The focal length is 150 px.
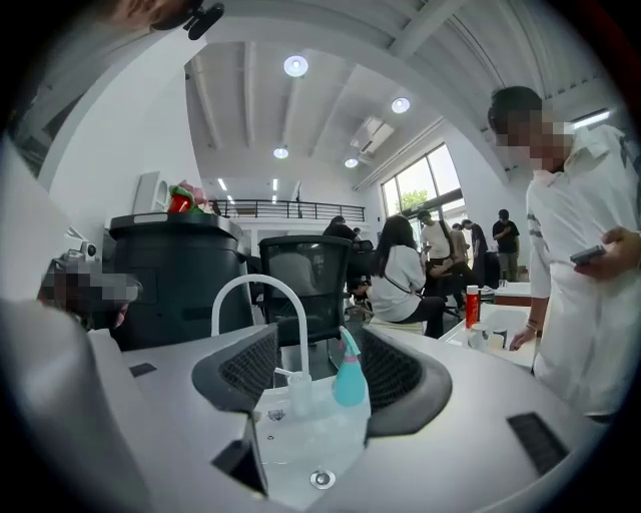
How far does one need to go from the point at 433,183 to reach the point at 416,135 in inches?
66.26

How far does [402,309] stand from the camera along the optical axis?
851mm

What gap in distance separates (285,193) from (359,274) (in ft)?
18.109

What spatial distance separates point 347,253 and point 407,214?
5.416 meters

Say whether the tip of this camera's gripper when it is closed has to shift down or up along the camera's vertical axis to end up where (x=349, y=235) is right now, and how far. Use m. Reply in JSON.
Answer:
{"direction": "up", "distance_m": 0.295}

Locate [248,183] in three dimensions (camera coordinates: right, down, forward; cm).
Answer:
(-306.7, -296.7, 572.8)

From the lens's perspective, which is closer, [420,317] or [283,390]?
[283,390]

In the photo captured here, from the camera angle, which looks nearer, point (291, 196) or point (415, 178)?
point (415, 178)

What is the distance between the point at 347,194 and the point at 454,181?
4.527m

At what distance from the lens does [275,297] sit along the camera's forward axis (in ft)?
2.575

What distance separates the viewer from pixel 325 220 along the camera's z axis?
671.0 centimetres

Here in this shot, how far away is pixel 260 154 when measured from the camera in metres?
5.476

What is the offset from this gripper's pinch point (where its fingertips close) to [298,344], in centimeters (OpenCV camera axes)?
(-11.3, 44.2, 63.9)

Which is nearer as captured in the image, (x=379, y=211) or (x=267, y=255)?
(x=267, y=255)

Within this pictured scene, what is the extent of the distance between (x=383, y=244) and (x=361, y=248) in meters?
1.117

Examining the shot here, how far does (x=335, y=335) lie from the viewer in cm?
81.2

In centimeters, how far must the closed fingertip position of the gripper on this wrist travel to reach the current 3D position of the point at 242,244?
58.6

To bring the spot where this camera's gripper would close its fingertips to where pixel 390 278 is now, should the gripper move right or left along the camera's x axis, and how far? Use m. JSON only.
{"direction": "right", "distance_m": 0.449}

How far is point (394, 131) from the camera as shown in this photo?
4.303 meters

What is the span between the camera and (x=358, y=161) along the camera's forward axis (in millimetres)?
5980

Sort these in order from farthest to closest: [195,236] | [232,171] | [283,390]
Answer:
[232,171]
[195,236]
[283,390]

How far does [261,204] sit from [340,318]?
6.368 m

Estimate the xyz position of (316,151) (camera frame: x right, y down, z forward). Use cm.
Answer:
(-17.7, -446.0, 587.4)

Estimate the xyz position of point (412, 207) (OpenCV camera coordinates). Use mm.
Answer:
(3296, -1653, 4854)

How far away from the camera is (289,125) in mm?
4545

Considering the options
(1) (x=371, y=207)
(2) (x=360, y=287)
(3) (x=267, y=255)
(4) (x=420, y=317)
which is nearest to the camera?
(3) (x=267, y=255)

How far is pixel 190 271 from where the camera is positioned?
396mm
